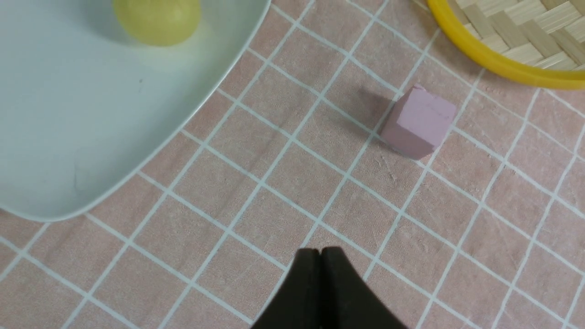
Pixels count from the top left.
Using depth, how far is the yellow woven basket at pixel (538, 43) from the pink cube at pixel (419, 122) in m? 0.133 m
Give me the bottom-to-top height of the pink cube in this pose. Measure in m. 0.034 m
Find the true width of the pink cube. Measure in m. 0.040 m
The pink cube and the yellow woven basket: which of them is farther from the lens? The yellow woven basket
